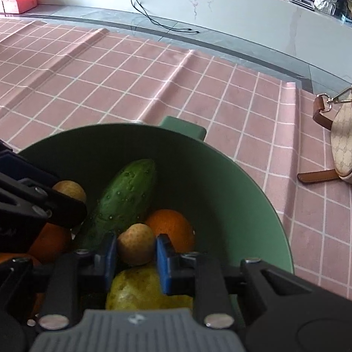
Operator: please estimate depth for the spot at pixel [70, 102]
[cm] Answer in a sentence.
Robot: In this image, the depth of the spot at pixel [70, 102] is roughly 31.5 cm.
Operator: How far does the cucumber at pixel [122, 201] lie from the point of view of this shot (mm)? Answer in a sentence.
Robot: In this image, the depth of the cucumber at pixel [122, 201] is roughly 178 mm.
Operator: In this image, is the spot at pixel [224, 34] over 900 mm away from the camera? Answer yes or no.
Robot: yes
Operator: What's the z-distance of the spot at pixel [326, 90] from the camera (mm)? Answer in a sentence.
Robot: From the viewpoint of this photo, the spot at pixel [326, 90] is 1214 mm away.
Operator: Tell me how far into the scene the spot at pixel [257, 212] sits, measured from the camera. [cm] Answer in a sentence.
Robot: Looking through the camera, the spot at pixel [257, 212] is about 17.0 cm away.
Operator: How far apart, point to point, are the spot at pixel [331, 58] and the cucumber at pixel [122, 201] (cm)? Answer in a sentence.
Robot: The estimated distance from the cucumber at pixel [122, 201] to the spot at pixel [331, 58] is 157.3 cm.
